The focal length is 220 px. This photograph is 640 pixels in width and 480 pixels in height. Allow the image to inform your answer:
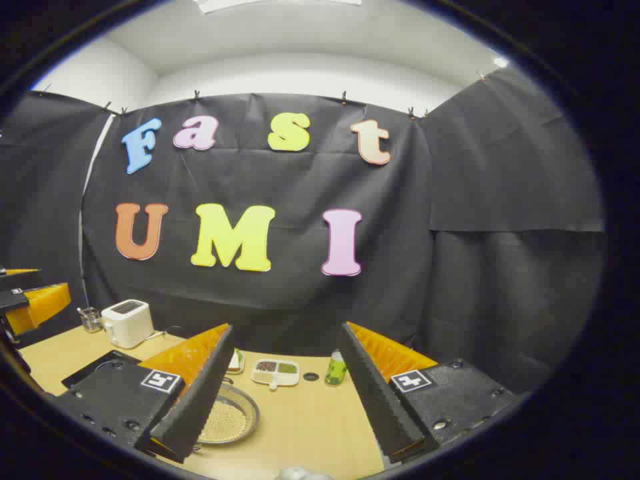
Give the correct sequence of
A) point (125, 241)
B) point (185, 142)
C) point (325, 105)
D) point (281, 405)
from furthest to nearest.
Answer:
1. point (325, 105)
2. point (185, 142)
3. point (125, 241)
4. point (281, 405)

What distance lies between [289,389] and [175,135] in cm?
133.4

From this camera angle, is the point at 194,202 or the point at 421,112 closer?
the point at 194,202

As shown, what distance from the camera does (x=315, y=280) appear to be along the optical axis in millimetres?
881

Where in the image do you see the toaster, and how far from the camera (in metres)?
(127, 323), 0.465 metres

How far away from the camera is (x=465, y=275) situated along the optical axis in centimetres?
73.9

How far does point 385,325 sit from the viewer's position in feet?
2.994

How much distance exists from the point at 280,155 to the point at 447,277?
38.42 inches

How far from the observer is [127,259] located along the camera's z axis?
70.6 cm

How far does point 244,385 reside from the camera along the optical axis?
49.0cm

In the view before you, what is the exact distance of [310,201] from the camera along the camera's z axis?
0.897m

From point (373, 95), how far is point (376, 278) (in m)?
1.189

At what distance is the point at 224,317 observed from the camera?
806 millimetres

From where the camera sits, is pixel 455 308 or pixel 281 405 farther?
pixel 455 308

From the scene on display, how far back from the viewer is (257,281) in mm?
845

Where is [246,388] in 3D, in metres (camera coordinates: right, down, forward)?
(-0.202, 0.522, 0.479)

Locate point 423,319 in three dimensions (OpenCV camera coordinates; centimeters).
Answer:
(53.1, 43.3, 90.5)

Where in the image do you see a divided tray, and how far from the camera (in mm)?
[275,371], 584 mm

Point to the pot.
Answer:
(231, 419)

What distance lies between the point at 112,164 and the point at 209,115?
0.636 metres
